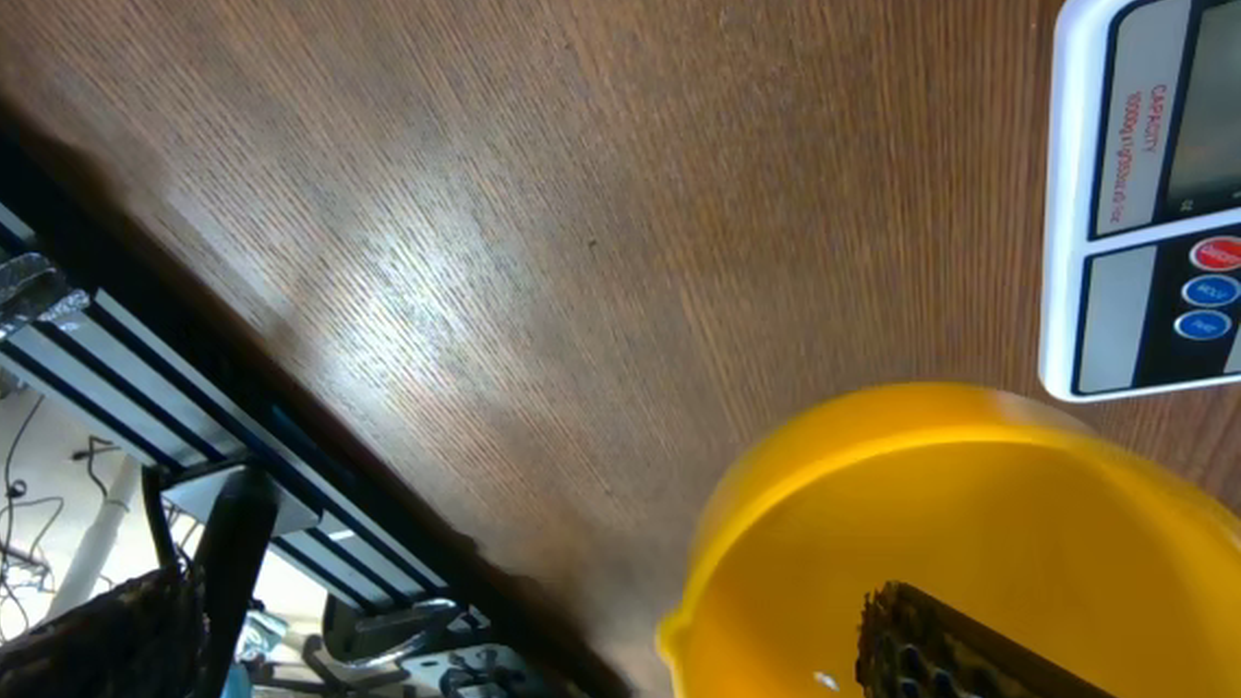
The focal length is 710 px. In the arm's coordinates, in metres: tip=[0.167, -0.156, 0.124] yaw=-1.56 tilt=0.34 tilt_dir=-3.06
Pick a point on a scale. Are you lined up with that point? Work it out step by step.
Scale: at (1141, 278)
Spot straight below the gripper: (531, 128)
Error right in the picture ≈ 0.177 m
Error up in the picture ≈ -0.035 m
Picture right, in the arm's axes = (cos(yaw), sin(yaw)) = (cos(-1.56), sin(-1.56)) = (0.011, -1.000)
Picture up, in the arm's axes = (-sin(yaw), cos(yaw)) = (1.000, 0.011)
Move = error right × picture right + error up × picture up = 0.177 × (0.011, -1.000) + (-0.035) × (1.000, 0.011) = (-0.033, -0.177) m
Target = tip + move = (0.167, -0.156) + (-0.033, -0.177) = (0.134, -0.333) m
Distance to move = √((-0.033)² + (-0.177)²) = 0.180 m
Lined up (within 0.02 m)? 0.180 ≥ 0.02, so no
